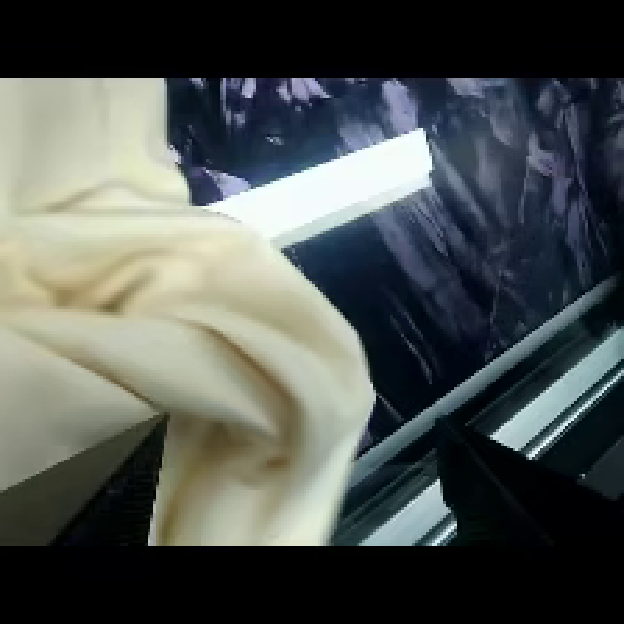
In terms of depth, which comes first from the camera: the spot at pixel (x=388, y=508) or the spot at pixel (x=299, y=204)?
That would be the spot at pixel (x=299, y=204).
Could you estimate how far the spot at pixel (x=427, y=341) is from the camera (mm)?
Approximately 372 mm.
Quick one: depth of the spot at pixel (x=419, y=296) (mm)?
I'd say 365 mm.
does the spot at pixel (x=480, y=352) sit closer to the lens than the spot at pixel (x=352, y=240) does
No.
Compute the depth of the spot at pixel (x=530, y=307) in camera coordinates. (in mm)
Depth: 428 mm.
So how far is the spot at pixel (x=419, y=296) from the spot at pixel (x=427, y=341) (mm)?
About 26 mm apart.
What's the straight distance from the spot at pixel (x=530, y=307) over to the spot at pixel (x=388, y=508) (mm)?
Around 164 mm, point to point.
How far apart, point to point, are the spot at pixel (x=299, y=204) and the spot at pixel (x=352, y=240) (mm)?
Estimated: 37 mm.
